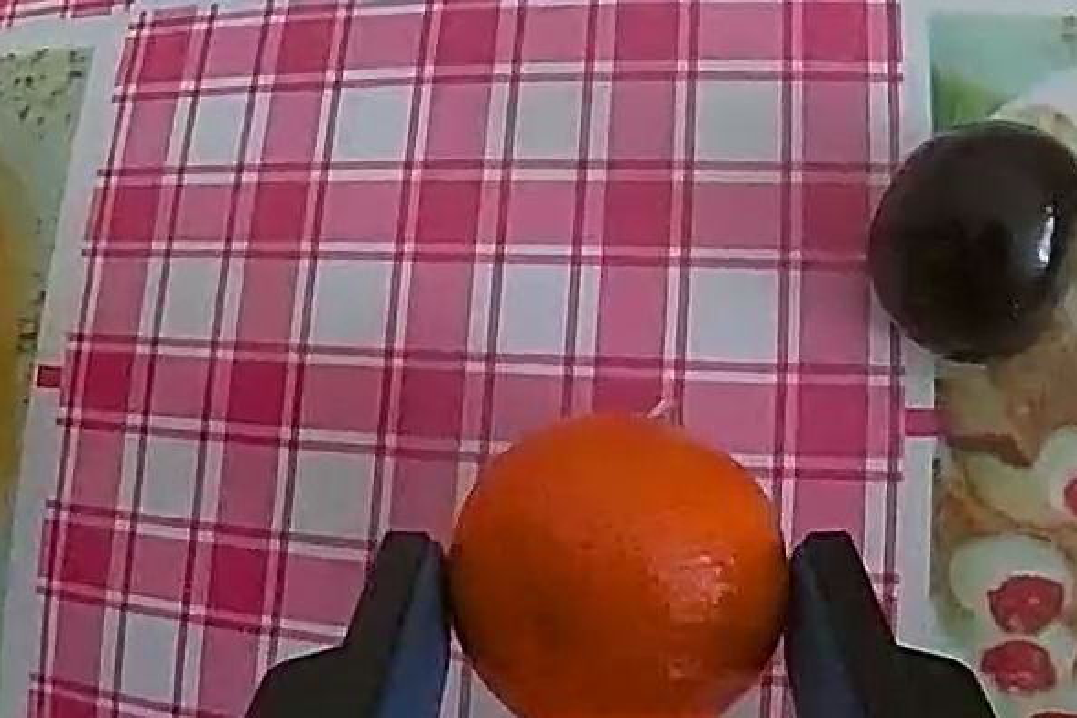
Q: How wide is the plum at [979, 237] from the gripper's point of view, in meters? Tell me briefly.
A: The plum at [979, 237] has a width of 0.02 m.
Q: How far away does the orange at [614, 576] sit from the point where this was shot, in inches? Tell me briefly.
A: The camera is separated from the orange at [614, 576] by 4 in.
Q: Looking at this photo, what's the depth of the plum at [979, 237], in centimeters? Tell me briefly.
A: In this image, the depth of the plum at [979, 237] is roughly 12 cm.
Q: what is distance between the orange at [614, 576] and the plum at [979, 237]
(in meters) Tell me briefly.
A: The orange at [614, 576] and the plum at [979, 237] are 0.05 m apart.
